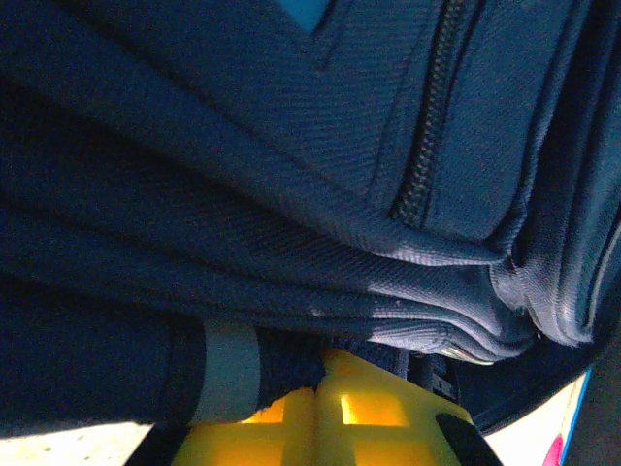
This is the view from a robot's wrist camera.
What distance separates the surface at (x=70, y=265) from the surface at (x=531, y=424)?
About 51.5 cm.
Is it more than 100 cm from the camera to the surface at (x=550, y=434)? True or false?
False.
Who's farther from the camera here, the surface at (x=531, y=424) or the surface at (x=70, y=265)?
The surface at (x=531, y=424).
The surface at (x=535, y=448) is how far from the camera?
About 45.2 cm.
